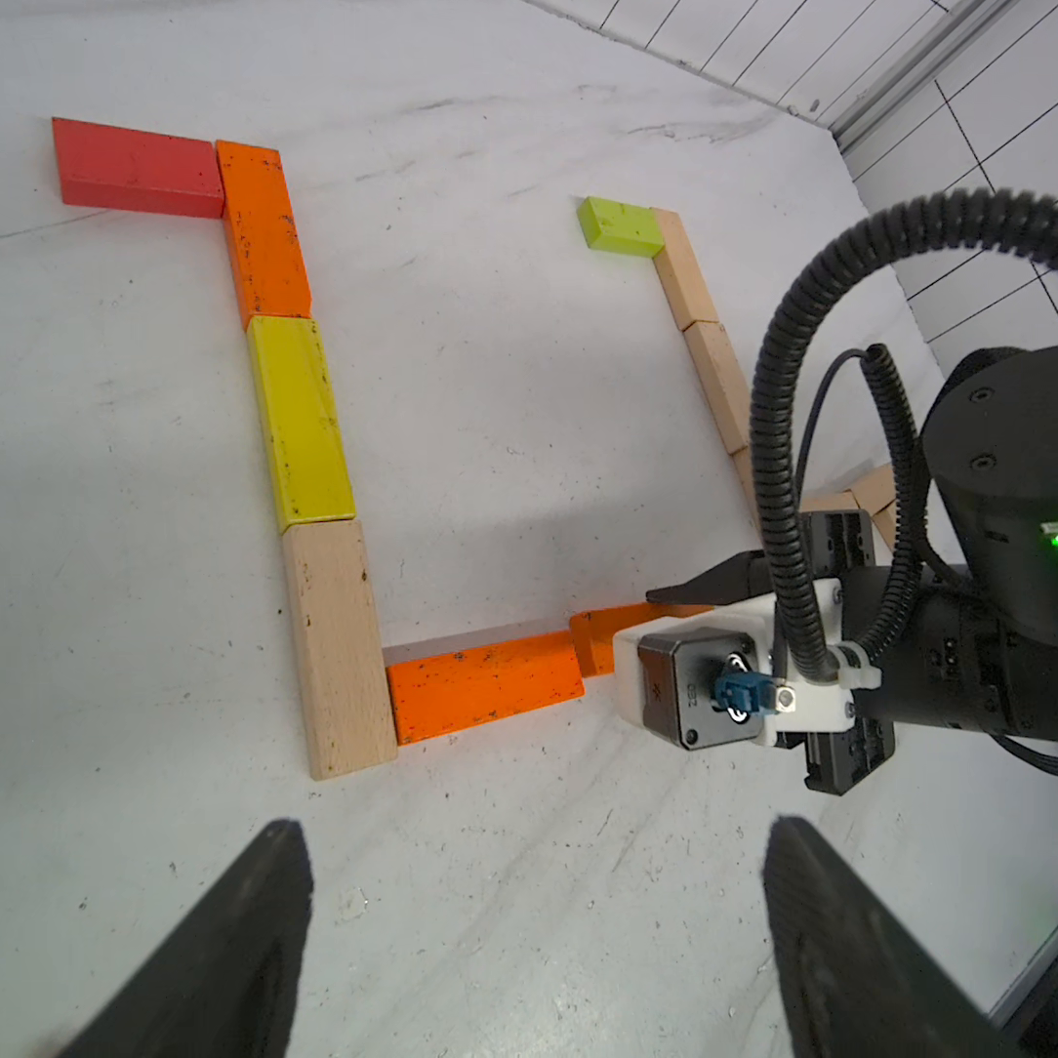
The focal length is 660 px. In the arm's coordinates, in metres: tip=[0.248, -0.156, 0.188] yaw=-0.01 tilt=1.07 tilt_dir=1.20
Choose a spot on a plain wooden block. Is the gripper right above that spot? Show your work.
Plain wooden block: pixel (324, 551)
Where the gripper would land: (253, 852)
Gap right in the picture ≈ 0.006 m
Gap up in the picture ≈ 0.097 m
Picture right, in the arm's axes = (cos(yaw), sin(yaw)) = (cos(-0.01), sin(-0.01)) = (1.000, -0.010)
Picture up, in the arm's axes = (-sin(yaw), cos(yaw)) = (0.010, 1.000)
Move = gap right × picture right + gap up × picture up = 0.006 × (1.000, -0.010) + 0.097 × (0.010, 1.000) = (0.007, 0.097) m
New position = tip + move = (0.248, -0.156) + (0.007, 0.097) = (0.255, -0.059) m
Length of the move = √(0.007² + 0.097²) = 0.097 m
Lined up (within 0.02 m)? 0.097 ≥ 0.02, so no
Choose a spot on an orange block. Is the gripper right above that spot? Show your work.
Orange block: pixel (259, 214)
Where the gripper would land: (253, 852)
Gap right in the picture ≈ -0.045 m
Gap up in the picture ≈ 0.238 m
Picture right, in the arm's axes = (cos(yaw), sin(yaw)) = (cos(-0.01), sin(-0.01)) = (1.000, -0.010)
Picture up, in the arm's axes = (-sin(yaw), cos(yaw)) = (0.010, 1.000)
Move = gap right × picture right + gap up × picture up = -0.045 × (1.000, -0.010) + 0.238 × (0.010, 1.000) = (-0.043, 0.238) m
New position = tip + move = (0.248, -0.156) + (-0.043, 0.238) = (0.205, 0.082) m
Length of the move = √((-0.043)² + 0.238²) = 0.242 m
Lined up (within 0.02 m)? 0.242 ≥ 0.02, so no
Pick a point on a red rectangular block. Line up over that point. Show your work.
Red rectangular block: pixel (122, 169)
Where the gripper would land: (253, 852)
Gap right in the picture ≈ -0.098 m
Gap up in the picture ≈ 0.231 m
Picture right, in the arm's axes = (cos(yaw), sin(yaw)) = (cos(-0.01), sin(-0.01)) = (1.000, -0.010)
Picture up, in the arm's axes = (-sin(yaw), cos(yaw)) = (0.010, 1.000)
Move = gap right × picture right + gap up × picture up = -0.098 × (1.000, -0.010) + 0.231 × (0.010, 1.000) = (-0.096, 0.232) m
New position = tip + move = (0.248, -0.156) + (-0.096, 0.232) = (0.152, 0.076) m
Length of the move = √((-0.096)² + 0.232²) = 0.251 m
Lined up before the move (within 0.02 m)? 0.251 ≥ 0.02, so no
